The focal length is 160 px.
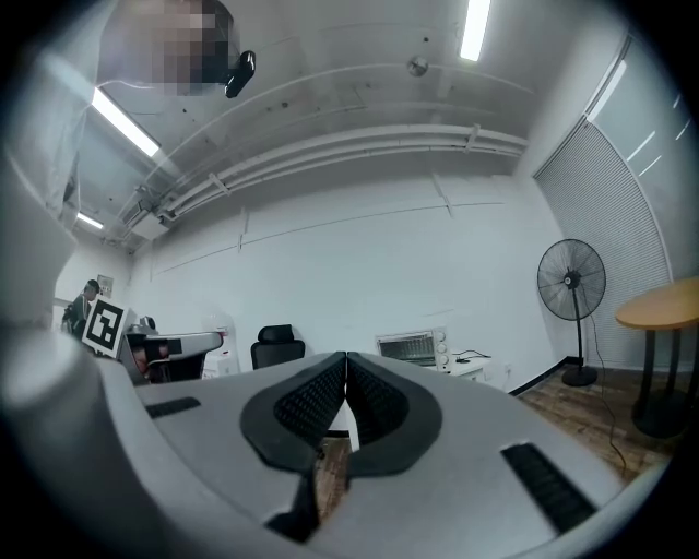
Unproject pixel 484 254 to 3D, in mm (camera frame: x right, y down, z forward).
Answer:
(1411, -200, 1411)

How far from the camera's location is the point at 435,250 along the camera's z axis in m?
1.501

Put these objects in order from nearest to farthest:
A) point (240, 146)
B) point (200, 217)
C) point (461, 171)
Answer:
1. point (240, 146)
2. point (461, 171)
3. point (200, 217)

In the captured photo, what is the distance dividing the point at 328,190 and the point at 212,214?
1.955 m

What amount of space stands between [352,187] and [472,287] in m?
1.717

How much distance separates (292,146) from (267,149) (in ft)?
1.077

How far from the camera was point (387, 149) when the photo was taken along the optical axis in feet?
4.863

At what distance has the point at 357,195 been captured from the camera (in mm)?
1810

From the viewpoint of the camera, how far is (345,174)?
1929mm

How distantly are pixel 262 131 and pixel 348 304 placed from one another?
1.933 metres

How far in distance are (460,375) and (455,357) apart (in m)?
0.243

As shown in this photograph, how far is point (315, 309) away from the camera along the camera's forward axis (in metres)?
1.521

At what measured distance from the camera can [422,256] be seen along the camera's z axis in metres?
1.506

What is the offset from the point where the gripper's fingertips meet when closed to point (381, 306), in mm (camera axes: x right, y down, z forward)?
(312, 234, 1339)

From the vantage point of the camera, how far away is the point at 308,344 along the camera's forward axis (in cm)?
144.6

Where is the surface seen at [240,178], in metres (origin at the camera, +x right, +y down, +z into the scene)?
(-1.251, -1.123, 1.569)

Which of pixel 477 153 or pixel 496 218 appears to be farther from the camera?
pixel 477 153

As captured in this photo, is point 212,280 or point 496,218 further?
point 212,280

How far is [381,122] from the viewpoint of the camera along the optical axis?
54.67 inches

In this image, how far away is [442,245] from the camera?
4.932ft

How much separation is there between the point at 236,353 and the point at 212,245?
60.59 inches

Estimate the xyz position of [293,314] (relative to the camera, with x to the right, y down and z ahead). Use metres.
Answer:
(-0.532, 0.397, 1.537)

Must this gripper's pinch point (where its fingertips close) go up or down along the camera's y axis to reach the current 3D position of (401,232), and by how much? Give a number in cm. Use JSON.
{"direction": "up", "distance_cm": 48.4}

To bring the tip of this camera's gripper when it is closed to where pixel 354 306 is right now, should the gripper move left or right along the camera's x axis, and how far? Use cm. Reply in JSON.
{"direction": "right", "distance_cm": 6.7}

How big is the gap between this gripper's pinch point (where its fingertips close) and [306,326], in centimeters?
150.4

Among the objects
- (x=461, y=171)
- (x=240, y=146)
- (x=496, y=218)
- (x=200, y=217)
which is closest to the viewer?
(x=240, y=146)

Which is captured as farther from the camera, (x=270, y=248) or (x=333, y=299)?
(x=270, y=248)
